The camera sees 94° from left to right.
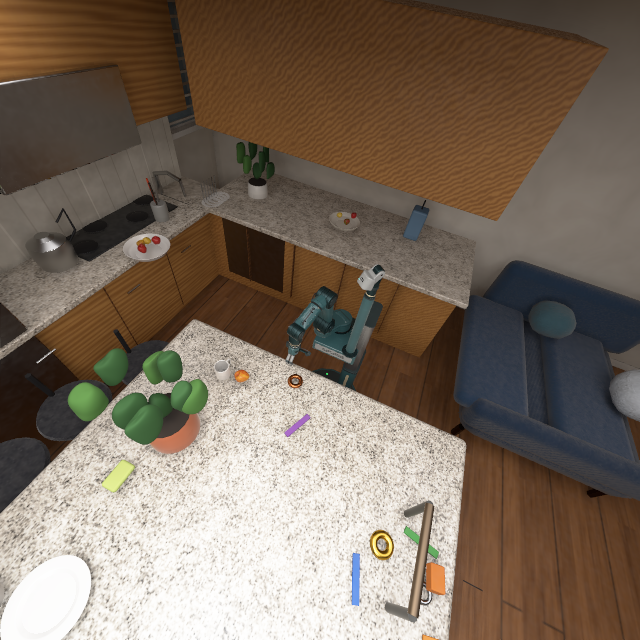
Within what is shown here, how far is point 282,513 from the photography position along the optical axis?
4.311 ft

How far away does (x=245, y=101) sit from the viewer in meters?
2.030

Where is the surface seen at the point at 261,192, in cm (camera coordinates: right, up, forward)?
(-57.8, 126.0, 292.4)

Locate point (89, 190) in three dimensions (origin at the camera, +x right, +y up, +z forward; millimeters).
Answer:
(-1772, 995, 2275)

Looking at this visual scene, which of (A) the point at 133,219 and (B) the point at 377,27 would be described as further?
(A) the point at 133,219

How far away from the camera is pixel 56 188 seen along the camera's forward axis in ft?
6.785

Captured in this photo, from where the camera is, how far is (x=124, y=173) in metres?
2.479

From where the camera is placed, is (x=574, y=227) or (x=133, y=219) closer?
(x=133, y=219)

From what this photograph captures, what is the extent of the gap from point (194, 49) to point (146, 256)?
141.2 centimetres

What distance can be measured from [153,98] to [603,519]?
4757 mm

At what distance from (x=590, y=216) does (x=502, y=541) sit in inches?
108.63

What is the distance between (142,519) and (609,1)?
12.488 feet

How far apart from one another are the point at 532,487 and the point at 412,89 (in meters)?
3.051

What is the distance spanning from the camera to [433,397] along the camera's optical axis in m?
2.875

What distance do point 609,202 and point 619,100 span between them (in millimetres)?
753

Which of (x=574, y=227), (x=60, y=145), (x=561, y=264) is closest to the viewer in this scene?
(x=60, y=145)

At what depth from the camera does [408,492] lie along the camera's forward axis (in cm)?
143.3

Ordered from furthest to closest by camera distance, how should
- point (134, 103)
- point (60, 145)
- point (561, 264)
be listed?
point (561, 264)
point (134, 103)
point (60, 145)

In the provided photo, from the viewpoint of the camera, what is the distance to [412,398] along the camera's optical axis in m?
2.839

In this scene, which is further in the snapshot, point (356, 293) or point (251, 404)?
point (356, 293)

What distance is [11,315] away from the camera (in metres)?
1.623

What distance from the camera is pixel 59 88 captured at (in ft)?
5.342

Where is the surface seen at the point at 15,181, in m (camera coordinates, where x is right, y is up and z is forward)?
(-1.655, 0.753, 1.608)
